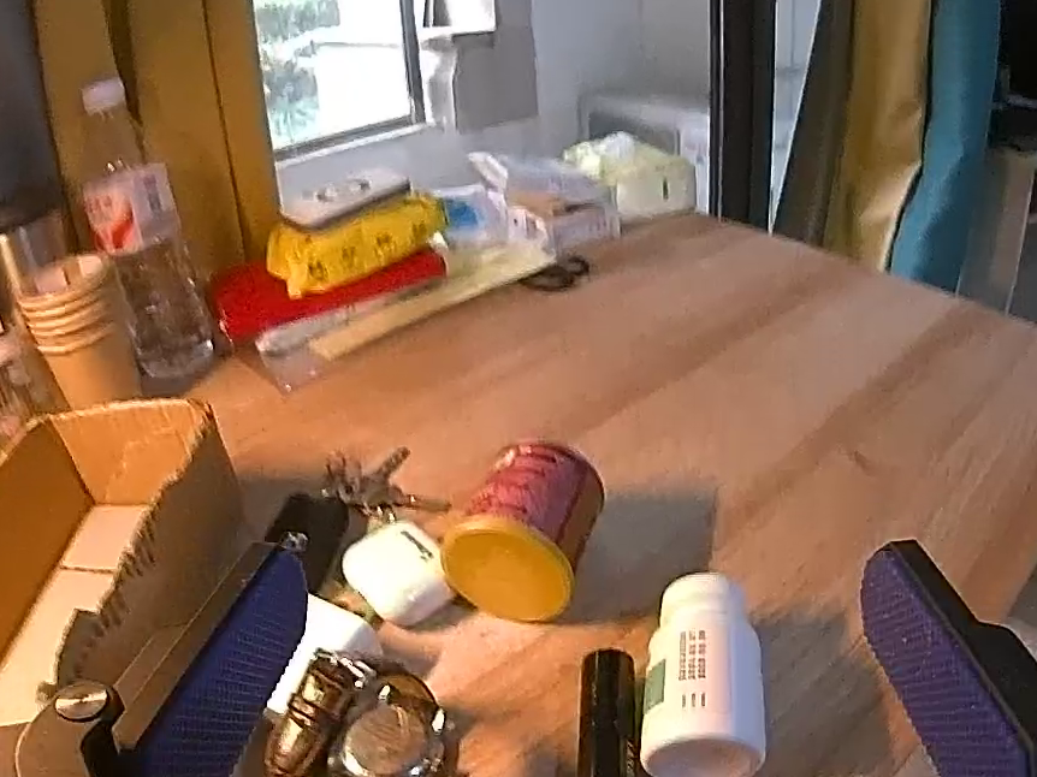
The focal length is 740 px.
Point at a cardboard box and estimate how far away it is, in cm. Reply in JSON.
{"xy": [183, 546], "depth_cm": 28.8}
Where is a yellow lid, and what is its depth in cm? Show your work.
Pixel: (497, 562)
Endpoints: (442, 543), (571, 594)
Span in the image = √((571 − 442)² + (594 − 543)²) = 139 px
Physical span ≈ 5.6 cm
Depth = focal length × physical span / span in the image = 740 × 5.6 / 139 = 29.8 cm
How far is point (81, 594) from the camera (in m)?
0.30
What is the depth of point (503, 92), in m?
2.37
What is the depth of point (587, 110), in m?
2.58
